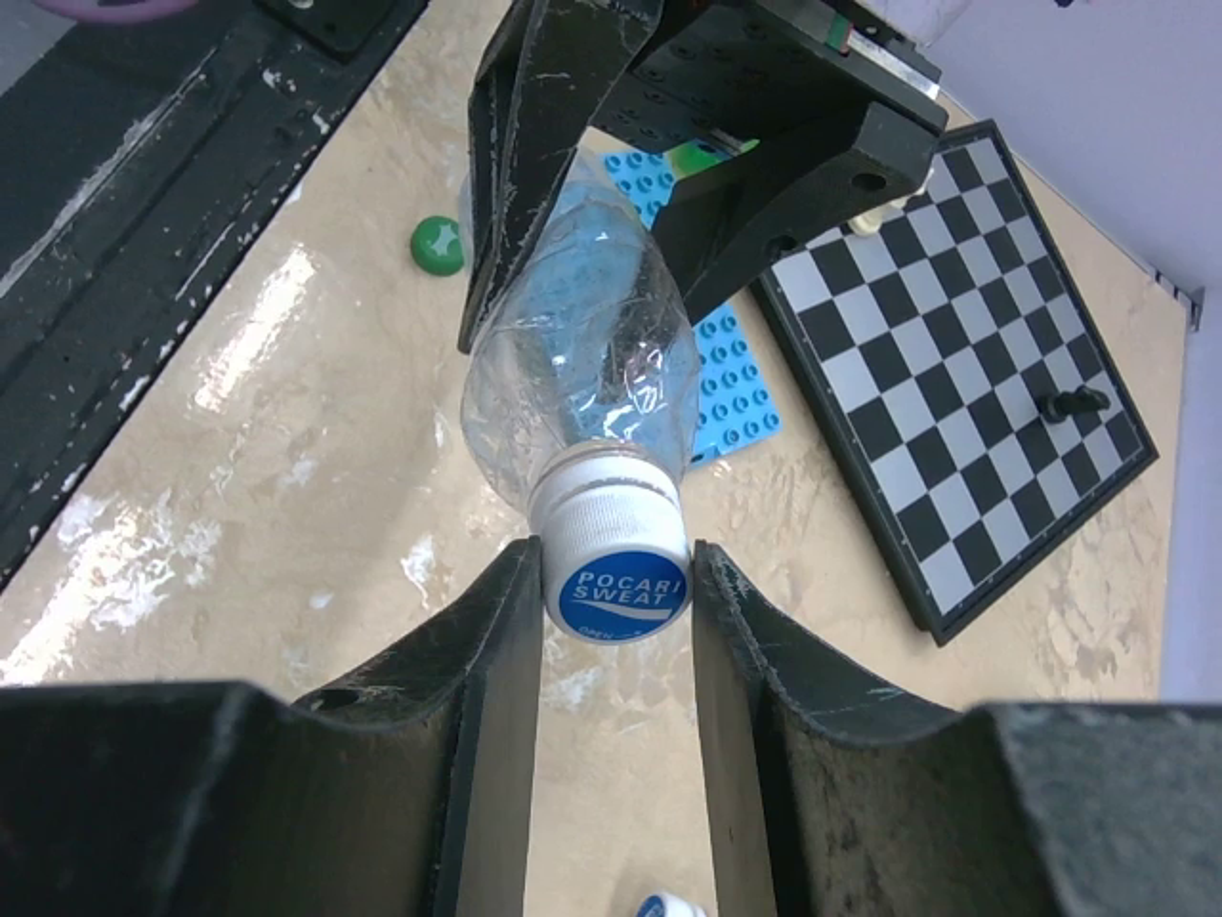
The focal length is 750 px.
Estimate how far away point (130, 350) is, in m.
0.323
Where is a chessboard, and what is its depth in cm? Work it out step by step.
Location: (927, 333)
Edges: (882, 225), (1045, 554)
Apparent size = √((1045 − 882)² + (554 − 225)²) = 367 px
Physical size ≈ 25.9 cm
Depth = focal length × physical size ÷ apparent size = 750 × 25.9 ÷ 367 = 52.9 cm
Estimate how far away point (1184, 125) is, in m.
0.642
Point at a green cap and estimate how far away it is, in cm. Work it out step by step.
Location: (434, 239)
Edges: (437, 216), (437, 274)
Apparent size = 274 − 216 = 58 px
Physical size ≈ 3.0 cm
Depth = focal length × physical size ÷ apparent size = 750 × 3.0 ÷ 58 = 38.8 cm
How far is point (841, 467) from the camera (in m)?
0.482
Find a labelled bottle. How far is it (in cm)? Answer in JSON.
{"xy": [579, 396], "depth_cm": 16.6}
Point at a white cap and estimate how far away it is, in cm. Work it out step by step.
Location: (604, 507)
Edges: (592, 451), (629, 640)
Apparent size = √((629 − 592)² + (640 − 451)²) = 193 px
Physical size ≈ 3.8 cm
Depth = focal length × physical size ÷ apparent size = 750 × 3.8 ÷ 193 = 14.8 cm
